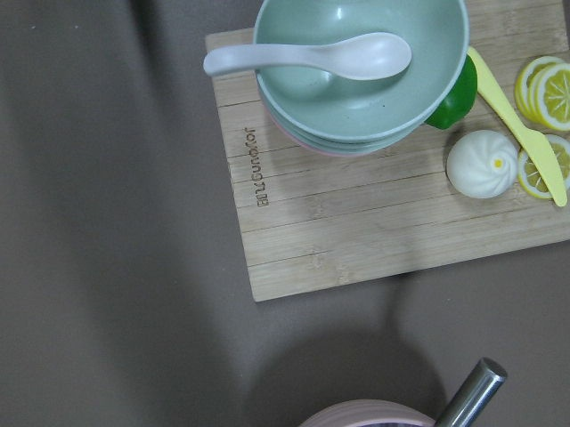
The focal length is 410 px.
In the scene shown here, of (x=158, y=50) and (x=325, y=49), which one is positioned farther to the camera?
(x=158, y=50)

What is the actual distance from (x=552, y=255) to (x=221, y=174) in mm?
331

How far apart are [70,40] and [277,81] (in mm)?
211

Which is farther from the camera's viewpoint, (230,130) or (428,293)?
(428,293)

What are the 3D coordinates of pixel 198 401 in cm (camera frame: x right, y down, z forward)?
(-8.2, 17.7, 38.4)

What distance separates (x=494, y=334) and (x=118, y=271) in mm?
363

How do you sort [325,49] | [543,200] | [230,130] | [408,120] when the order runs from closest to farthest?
[408,120], [325,49], [230,130], [543,200]

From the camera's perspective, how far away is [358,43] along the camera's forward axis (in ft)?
0.962

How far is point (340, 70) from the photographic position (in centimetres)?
28.6

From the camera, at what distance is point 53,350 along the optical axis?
37.4 cm

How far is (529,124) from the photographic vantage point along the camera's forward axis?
1.247 ft

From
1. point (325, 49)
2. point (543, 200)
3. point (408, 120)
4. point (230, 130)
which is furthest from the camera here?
point (543, 200)

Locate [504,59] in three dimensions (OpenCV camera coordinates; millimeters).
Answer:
(200, -141, 377)

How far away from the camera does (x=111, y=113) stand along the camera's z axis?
0.370 m

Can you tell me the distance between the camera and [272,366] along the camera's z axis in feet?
1.273

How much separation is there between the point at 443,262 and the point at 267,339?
0.178 metres

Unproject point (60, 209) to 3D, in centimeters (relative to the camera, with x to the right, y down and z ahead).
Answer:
(-20.3, -0.2, 37.0)

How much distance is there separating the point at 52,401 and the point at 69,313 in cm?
8.3

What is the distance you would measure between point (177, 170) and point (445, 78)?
236 millimetres

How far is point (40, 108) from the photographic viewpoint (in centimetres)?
36.5

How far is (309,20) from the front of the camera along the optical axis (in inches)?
11.36

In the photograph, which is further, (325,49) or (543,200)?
(543,200)

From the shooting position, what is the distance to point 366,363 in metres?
0.394
